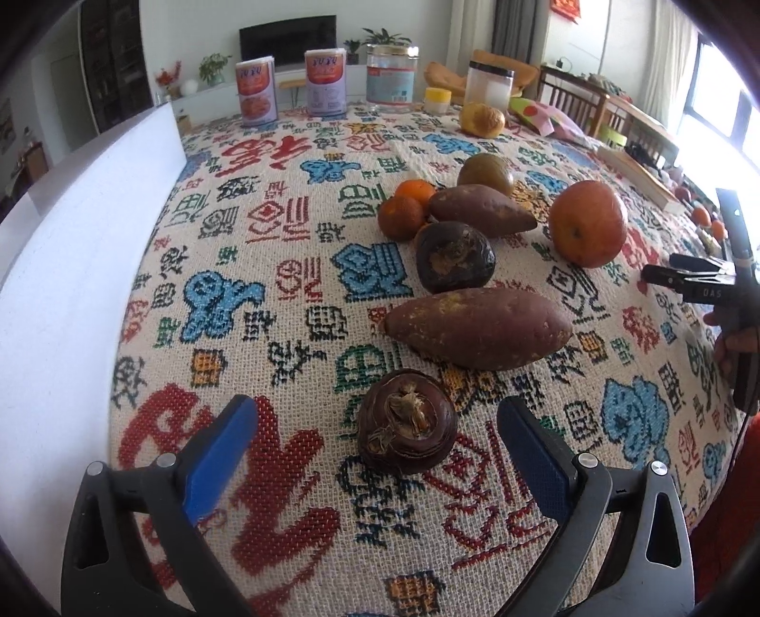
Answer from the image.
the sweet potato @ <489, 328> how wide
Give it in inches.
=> To grasp the sweet potato @ <489, 328>, the gripper must open about 1.5 inches.
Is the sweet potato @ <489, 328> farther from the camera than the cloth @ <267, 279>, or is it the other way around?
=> Of the two, the sweet potato @ <489, 328> and the cloth @ <267, 279>, the farther is the cloth.
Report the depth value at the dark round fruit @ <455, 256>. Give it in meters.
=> Measured from the camera, the dark round fruit @ <455, 256> is 0.142 meters away.
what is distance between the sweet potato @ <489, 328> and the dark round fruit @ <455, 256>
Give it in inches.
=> The estimated distance from the dark round fruit @ <455, 256> to the sweet potato @ <489, 328> is 1.7 inches.
